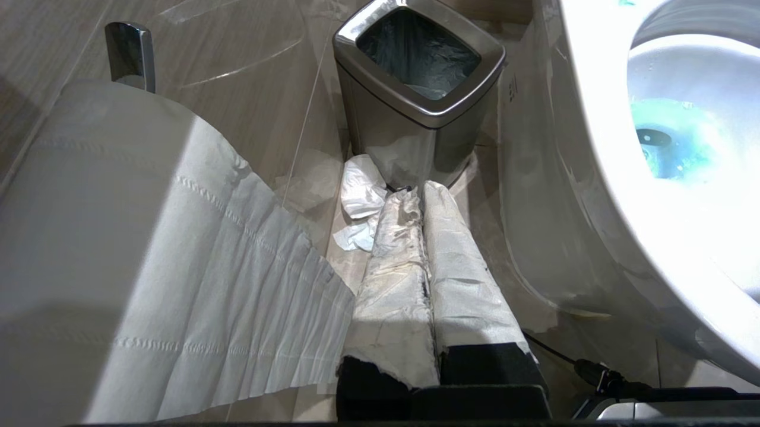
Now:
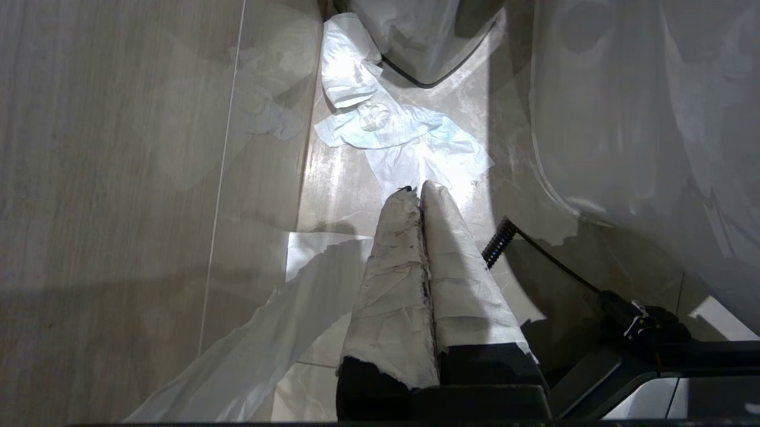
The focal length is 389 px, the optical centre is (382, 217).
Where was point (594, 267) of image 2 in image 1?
[576, 353]
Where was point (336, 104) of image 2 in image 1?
[351, 216]
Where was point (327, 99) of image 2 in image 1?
[344, 213]
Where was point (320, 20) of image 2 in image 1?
[342, 161]
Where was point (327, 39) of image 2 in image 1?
[346, 173]
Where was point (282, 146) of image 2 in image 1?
[311, 240]
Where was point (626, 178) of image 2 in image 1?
[572, 256]
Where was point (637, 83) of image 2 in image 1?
[558, 184]
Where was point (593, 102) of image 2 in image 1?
[541, 207]
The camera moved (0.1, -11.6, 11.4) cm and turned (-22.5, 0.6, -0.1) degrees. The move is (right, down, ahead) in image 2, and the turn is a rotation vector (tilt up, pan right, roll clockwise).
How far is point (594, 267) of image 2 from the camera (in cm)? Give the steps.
Match in image 1: (576, 353)
Lens distortion: small
With the camera's turn undone = (576, 353) rotated by (22.5, -0.6, 0.1) degrees = (560, 195)
Shift in y = 195 - 267 = -72 px
Pixels from centre = 195 - 217 = -22 px
Depth = (focal length × move down - pixels from centre × move ahead) / shift = (389 × (-11.6) - (-22) × 11.4) / (-72) = (-4512.4 - (-250.8)) / (-72) = -4261.6 / (-72) = 59.2 cm
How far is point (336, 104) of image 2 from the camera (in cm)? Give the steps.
Match in image 1: (351, 216)
Lens distortion: small
With the camera's turn undone = (351, 216) rotated by (22.5, -0.6, 0.1) degrees = (344, 55)
Shift in y = 55 - 104 = -49 px
Pixels from centre = 55 - 217 = -162 px
Depth = (focal length × move down - pixels from centre × move ahead) / shift = (389 × (-11.6) - (-162) × 11.4) / (-49) = (-4512.4 - (-1846.8)) / (-49) = -2665.6 / (-49) = 54.4 cm
